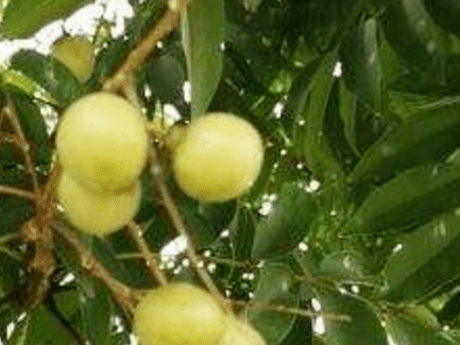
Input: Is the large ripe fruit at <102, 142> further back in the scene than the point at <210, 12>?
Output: no
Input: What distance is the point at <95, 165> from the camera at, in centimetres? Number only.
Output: 58.4
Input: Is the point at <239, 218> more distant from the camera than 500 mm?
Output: yes
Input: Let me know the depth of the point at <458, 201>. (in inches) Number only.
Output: 32.2
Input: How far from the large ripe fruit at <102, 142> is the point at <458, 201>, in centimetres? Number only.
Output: 28.1
